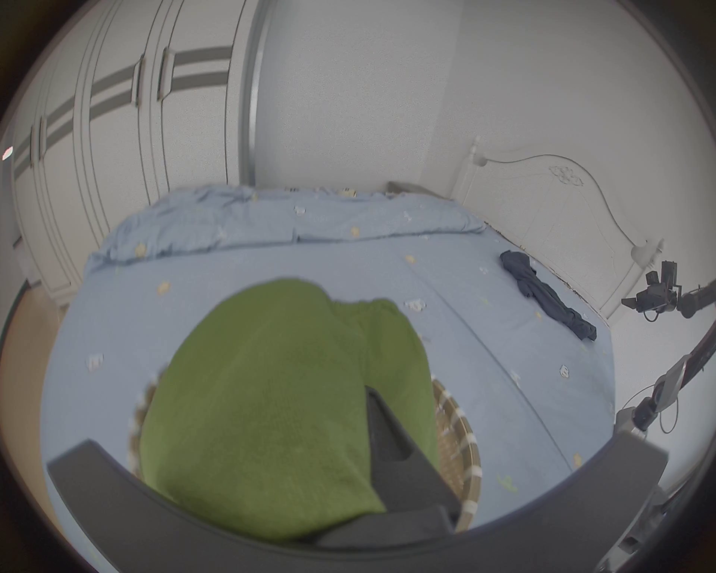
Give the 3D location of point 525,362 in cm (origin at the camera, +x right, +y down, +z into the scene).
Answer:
(36.6, 16.3, 32.2)

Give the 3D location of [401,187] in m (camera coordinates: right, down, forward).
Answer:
(0.364, -0.830, 1.487)

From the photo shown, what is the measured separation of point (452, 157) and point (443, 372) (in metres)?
1.779

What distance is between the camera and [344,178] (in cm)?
146.3

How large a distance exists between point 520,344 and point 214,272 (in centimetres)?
70.5

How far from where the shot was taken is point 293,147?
114.5cm

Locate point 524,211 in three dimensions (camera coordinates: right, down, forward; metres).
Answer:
(1.076, -0.485, 0.955)

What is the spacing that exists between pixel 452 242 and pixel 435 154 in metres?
1.348

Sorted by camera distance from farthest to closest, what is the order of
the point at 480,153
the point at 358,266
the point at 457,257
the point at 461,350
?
the point at 480,153 → the point at 457,257 → the point at 358,266 → the point at 461,350

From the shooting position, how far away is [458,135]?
1244mm

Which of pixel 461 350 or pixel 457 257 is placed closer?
pixel 461 350

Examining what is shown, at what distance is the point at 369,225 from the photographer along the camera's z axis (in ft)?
1.998

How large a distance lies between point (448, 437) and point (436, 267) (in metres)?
0.462

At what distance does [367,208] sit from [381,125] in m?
1.205

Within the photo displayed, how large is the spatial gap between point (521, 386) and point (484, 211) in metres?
1.349

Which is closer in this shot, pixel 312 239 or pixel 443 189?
pixel 312 239

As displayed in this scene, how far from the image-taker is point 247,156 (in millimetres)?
1025

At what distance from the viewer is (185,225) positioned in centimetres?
38.9

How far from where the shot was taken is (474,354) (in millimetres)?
319

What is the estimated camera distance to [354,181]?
4.989 ft

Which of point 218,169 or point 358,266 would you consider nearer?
point 358,266

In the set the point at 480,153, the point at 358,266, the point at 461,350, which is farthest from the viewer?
the point at 480,153

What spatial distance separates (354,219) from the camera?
1.953ft
